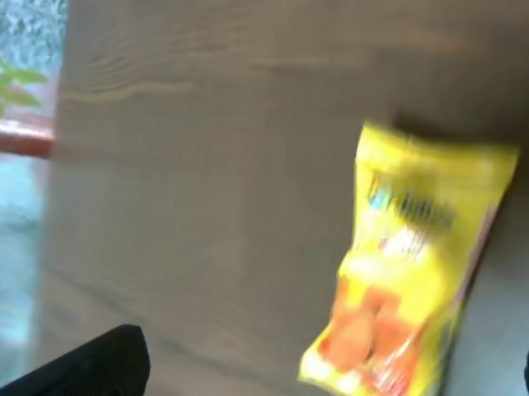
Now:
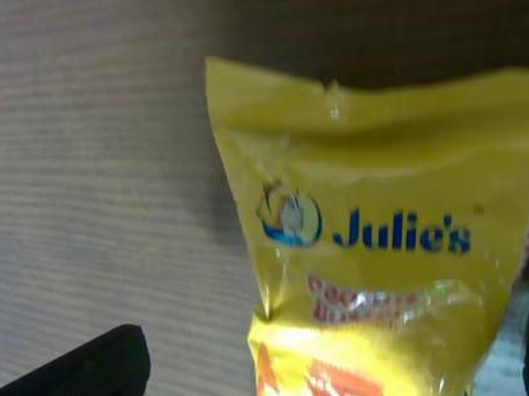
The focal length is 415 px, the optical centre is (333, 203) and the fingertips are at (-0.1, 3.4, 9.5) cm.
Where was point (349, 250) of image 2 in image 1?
[400, 214]
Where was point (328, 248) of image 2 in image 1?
[392, 211]
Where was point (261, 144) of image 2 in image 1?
[377, 158]
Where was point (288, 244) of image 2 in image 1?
[375, 207]
